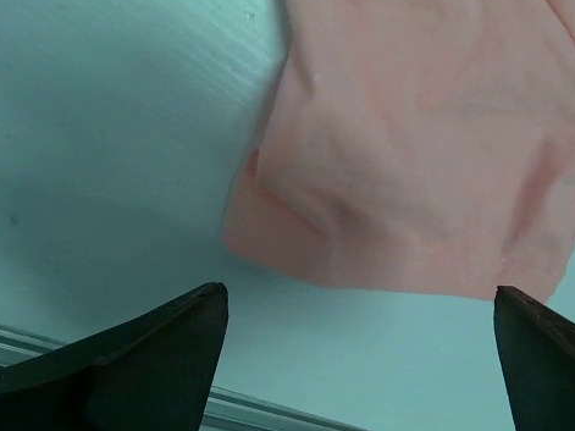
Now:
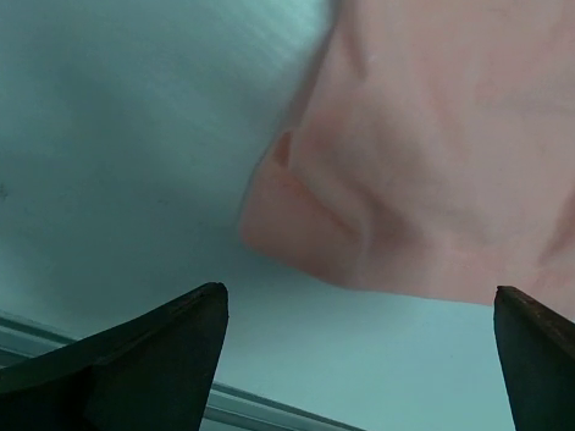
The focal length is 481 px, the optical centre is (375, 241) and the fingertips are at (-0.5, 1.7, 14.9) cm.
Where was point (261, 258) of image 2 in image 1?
[245, 263]
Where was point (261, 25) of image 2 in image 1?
[225, 59]
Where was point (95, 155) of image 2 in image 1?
[90, 182]
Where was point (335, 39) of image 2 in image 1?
[287, 65]
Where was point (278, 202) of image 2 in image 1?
[253, 210]
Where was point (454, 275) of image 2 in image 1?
[424, 268]
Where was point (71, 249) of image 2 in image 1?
[75, 267]
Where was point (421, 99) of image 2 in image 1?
[367, 110]
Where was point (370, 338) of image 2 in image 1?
[355, 336]
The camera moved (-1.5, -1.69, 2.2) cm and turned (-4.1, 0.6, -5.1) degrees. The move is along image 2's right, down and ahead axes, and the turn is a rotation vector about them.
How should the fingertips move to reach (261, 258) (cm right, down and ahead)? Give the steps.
Same point in image 1: (245, 263)
Lens distortion: small
Without the rotation = (245, 263) rotated by (4.1, -0.6, 5.1) degrees = (240, 217)
Shift in y = 217 − 258 = -41 px
Pixels from centre = 217 − 241 = -24 px
Depth = (focal length × move down − pixels from centre × move ahead) / shift = (481 × (-1.69) − (-24) × 2.2) / (-41) = (-812.89 − (-52.8)) / (-41) = -760.09 / (-41) = 18.5 cm
Right of the camera = (x − centre x) × depth / focal length = (261 − 375) × 18.5 / 481 = -4.4 cm
Down from the camera = (y − centre y) × depth / focal length = (258 − 241) × 18.5 / 481 = 0.7 cm
From the fingertips = (right, down, depth) − fingertips = (-4.4, 0.7, 18.5) − (-0.5, 1.7, 14.9) = (-3.9, -1.0, 3.6) cm
Between the fingers? no
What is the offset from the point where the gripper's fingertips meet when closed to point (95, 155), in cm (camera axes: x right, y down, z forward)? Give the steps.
Same point in image 1: (90, 182)
Lens distortion: small
Without the rotation = (90, 182) rotated by (4.1, -0.6, 5.1) degrees = (87, 120)
Shift in y = 120 − 155 = -35 px
Pixels from centre = 120 − 241 = -121 px
Depth = (focal length × move down − pixels from centre × move ahead) / shift = (481 × (-1.69) − (-121) × 2.2) / (-35) = (-812.89 − (-266.2)) / (-35) = -546.69 / (-35) = 15.6 cm
Right of the camera = (x − centre x) × depth / focal length = (95 − 375) × 15.6 / 481 = -9.1 cm
Down from the camera = (y − centre y) × depth / focal length = (155 − 241) × 15.6 / 481 = -2.8 cm
From the fingertips = (right, down, depth) − fingertips = (-9.1, -2.8, 15.6) − (-0.5, 1.7, 14.9) = (-8.6, -4.5, 0.7) cm
Between the fingers? no
